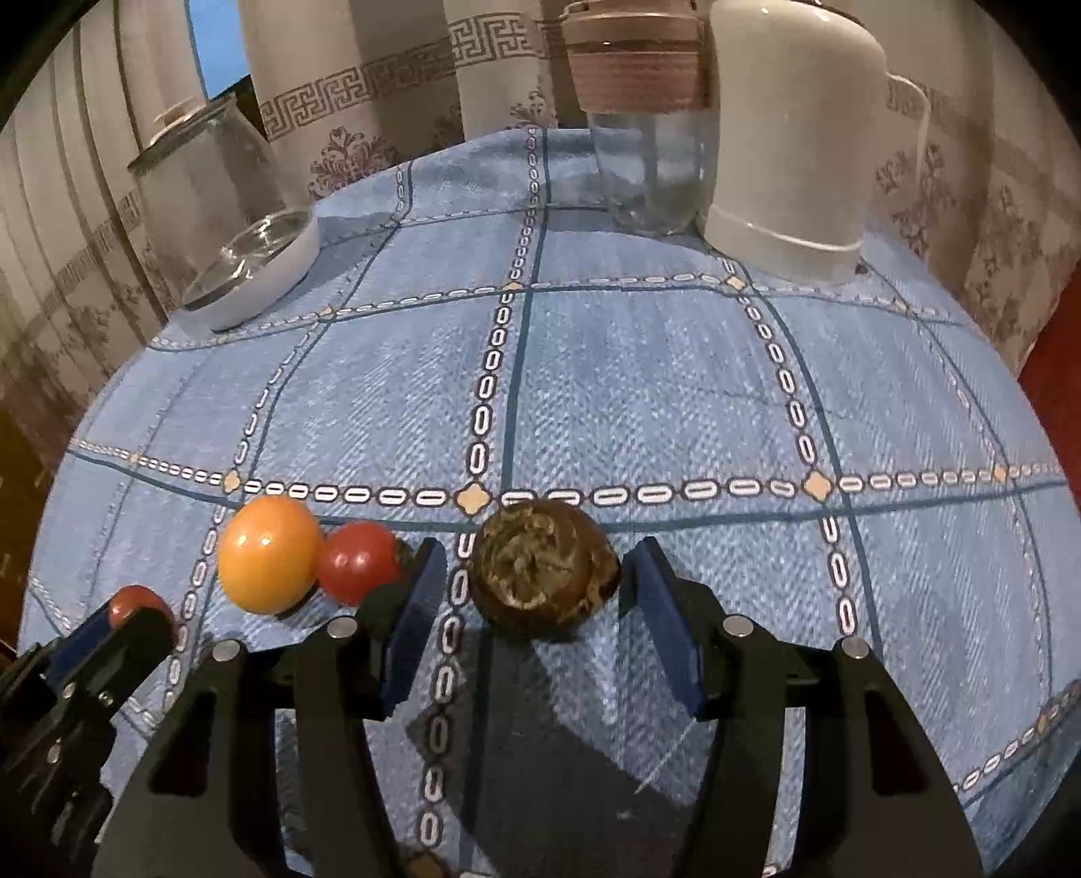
### If this photo were mirrored by mistake, on which side of the brown wrinkled fruit @ <544, 568> would the orange fruit @ <269, 554> appear, right or left? Format: JSON
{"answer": "right"}

### Turn the picture a quarter turn clockwise: would the orange fruit @ <269, 554> be below or above the brown wrinkled fruit @ <544, 568>? Format: JSON
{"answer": "above"}

